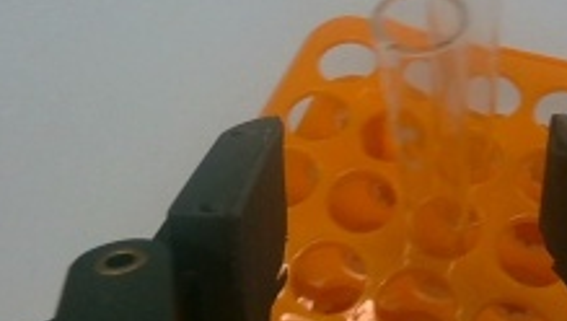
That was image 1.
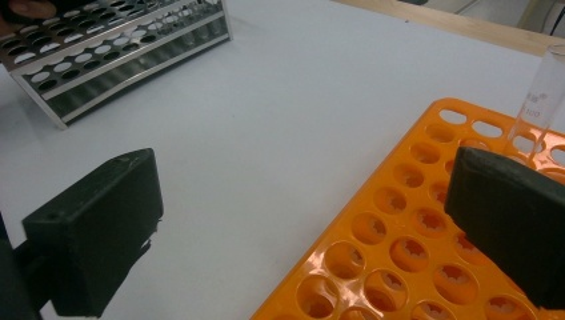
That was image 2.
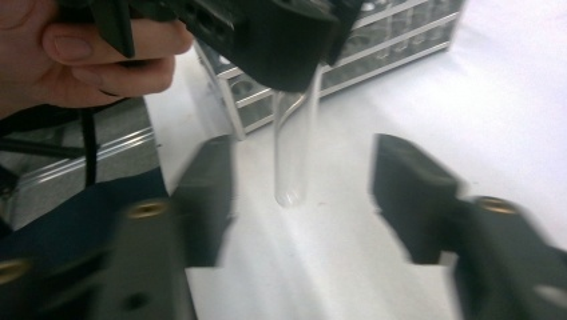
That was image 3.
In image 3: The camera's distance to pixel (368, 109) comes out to 26.9 centimetres.
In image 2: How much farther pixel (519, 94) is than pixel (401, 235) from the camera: 13.1 centimetres.
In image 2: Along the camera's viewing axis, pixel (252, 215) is 22.1 centimetres out.
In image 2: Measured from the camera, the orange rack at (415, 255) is 14.6 centimetres away.
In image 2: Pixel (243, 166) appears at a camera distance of 25.5 centimetres.
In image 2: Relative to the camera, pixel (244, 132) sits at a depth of 28.3 centimetres.
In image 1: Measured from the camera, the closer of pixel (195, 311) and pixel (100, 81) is pixel (195, 311).
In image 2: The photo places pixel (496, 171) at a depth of 6.8 centimetres.
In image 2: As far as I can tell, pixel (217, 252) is 20.4 centimetres from the camera.
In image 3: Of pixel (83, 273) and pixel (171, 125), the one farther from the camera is pixel (171, 125).
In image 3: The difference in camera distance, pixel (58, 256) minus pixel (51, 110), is -101.1 centimetres.
